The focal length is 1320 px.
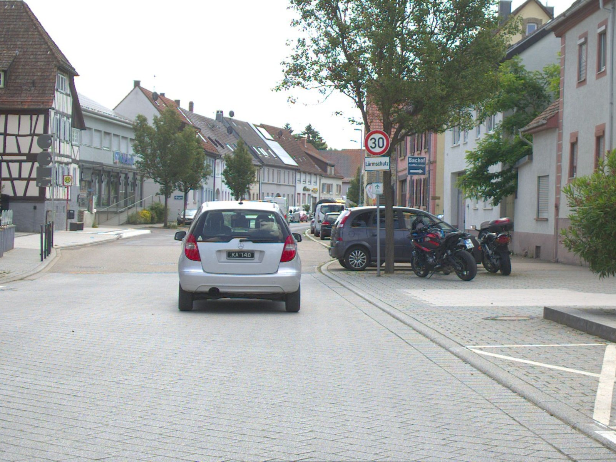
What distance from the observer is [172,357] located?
1295 cm

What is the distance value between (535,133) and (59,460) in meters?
39.4

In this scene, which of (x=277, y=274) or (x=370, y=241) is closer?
(x=277, y=274)

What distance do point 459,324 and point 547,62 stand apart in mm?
34722

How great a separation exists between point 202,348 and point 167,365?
5.23 feet

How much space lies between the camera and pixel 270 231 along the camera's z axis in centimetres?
1829

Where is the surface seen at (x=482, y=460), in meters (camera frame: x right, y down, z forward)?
(1.05, 1.36, 7.89)

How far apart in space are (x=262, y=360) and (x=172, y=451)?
4.57 m

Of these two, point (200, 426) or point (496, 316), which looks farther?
point (496, 316)

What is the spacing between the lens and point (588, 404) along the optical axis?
973 cm

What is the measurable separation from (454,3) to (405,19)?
3.01 metres

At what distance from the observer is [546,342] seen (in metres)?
14.1

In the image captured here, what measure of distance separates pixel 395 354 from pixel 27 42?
61680mm

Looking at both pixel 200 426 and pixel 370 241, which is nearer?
pixel 200 426

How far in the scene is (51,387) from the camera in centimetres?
1081

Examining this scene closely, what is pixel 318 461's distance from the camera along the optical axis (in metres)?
7.80

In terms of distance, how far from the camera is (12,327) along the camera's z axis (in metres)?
15.8

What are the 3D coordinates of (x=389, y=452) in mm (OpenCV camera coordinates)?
(495, 1342, 8023)

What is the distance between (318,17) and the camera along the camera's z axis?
1223 inches

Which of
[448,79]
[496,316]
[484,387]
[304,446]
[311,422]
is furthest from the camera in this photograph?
[448,79]

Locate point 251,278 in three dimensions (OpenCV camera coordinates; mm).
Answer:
(-769, 651, 18146)

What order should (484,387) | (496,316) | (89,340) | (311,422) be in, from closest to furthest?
(311,422), (484,387), (89,340), (496,316)

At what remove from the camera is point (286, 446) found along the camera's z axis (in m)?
8.31
